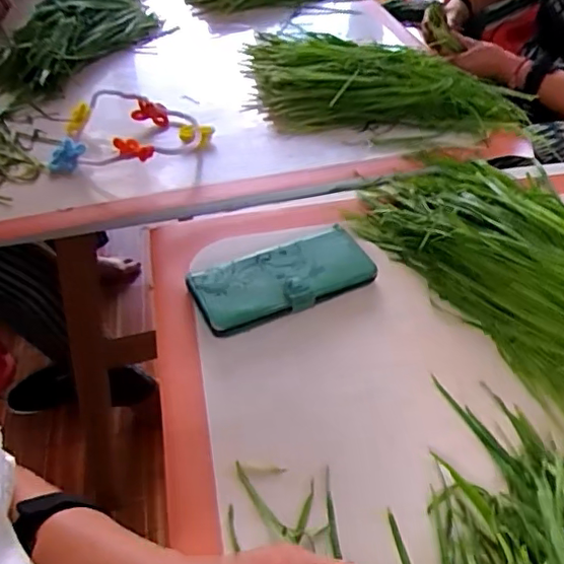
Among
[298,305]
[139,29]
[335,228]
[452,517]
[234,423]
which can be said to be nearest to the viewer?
[452,517]

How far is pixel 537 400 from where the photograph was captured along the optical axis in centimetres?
47.4

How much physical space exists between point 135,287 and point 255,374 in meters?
1.102

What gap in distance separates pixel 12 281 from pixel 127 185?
0.458 meters

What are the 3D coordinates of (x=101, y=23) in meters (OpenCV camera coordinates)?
(-0.265, -0.380, 0.891)

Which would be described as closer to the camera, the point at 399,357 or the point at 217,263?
the point at 399,357

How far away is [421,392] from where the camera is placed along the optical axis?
47.7cm

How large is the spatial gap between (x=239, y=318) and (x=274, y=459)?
12.5cm

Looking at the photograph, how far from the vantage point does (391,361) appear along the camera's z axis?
498 millimetres

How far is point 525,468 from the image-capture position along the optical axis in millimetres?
425

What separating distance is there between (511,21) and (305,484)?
1.199 meters

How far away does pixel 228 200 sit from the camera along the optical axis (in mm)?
653

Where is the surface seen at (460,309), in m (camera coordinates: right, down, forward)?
(0.158, 0.025, 0.536)

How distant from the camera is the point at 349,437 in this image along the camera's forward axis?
1.471 feet

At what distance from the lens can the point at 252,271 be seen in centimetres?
54.9

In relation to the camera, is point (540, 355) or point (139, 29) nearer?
point (540, 355)

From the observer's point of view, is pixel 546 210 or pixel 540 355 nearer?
pixel 540 355

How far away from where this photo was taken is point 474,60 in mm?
1009

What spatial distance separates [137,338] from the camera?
872 mm

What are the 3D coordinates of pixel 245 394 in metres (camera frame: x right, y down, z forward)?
(-0.029, 0.089, 0.479)

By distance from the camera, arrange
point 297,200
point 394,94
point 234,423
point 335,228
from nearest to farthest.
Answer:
1. point 234,423
2. point 335,228
3. point 297,200
4. point 394,94

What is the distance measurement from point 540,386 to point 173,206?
39.4 cm

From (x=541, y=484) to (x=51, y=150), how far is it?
607 millimetres
